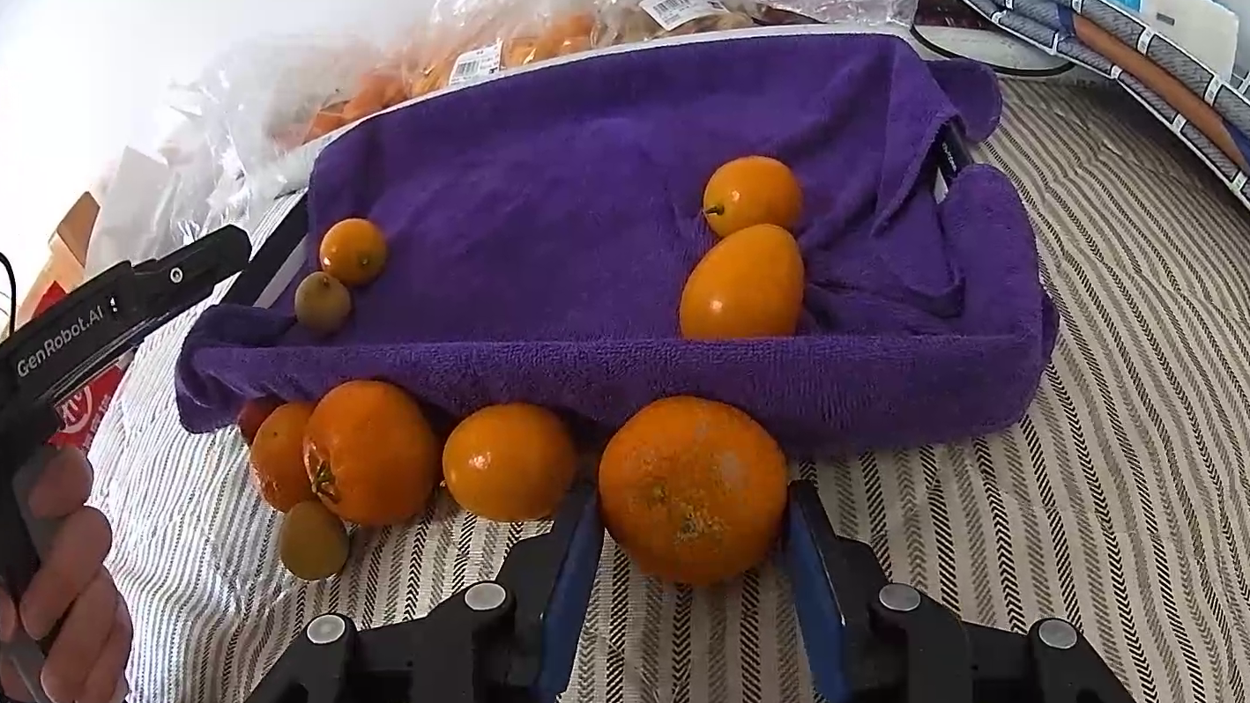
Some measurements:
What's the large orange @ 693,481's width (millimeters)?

40 mm

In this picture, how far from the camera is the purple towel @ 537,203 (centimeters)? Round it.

Somewhere near 23 cm.

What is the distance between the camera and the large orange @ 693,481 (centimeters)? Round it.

Somewhere near 10 cm.

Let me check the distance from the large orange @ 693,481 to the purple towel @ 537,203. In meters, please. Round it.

0.17 m or so.

